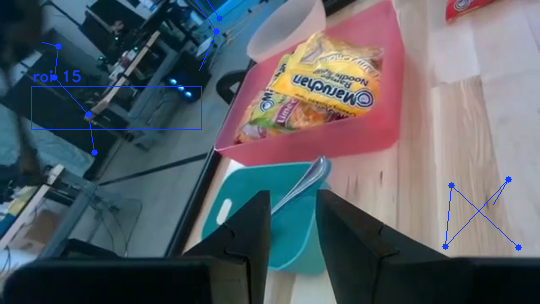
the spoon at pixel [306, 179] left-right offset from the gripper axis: Right: 2.1 cm
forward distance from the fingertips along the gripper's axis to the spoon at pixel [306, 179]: 13.0 cm
